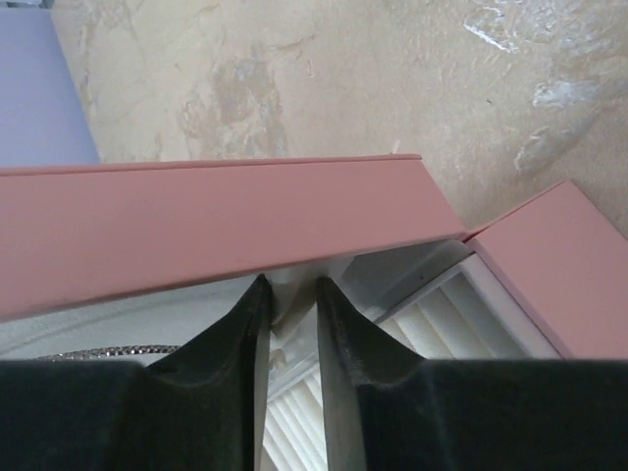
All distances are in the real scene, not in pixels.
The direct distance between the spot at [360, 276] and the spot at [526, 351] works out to 5.1 cm.
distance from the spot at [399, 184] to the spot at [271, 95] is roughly 18.9 cm
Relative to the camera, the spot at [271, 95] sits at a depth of 27.8 cm.
